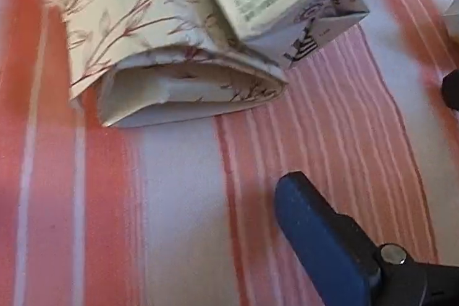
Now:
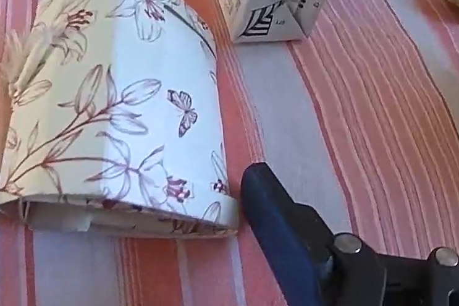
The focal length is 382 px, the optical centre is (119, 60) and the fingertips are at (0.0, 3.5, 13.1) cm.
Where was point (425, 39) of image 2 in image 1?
[409, 90]
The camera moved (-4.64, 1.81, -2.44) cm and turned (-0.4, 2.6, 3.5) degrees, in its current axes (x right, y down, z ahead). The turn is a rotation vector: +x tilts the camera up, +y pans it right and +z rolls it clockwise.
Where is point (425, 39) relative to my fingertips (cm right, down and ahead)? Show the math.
Same point in image 1: (409, 90)
Lens distortion: too large to triangulate
Estimated depth ≈ 15.9 cm
Right of the camera ≈ 16.8 cm
Down from the camera ≈ -1.1 cm
From the fingertips = (right, down, depth) − fingertips = (16.8, -1.1, 15.9) − (0.0, 3.5, 13.1) = (16.8, -4.6, 2.8) cm
Would the fingertips close on that exact spot? no
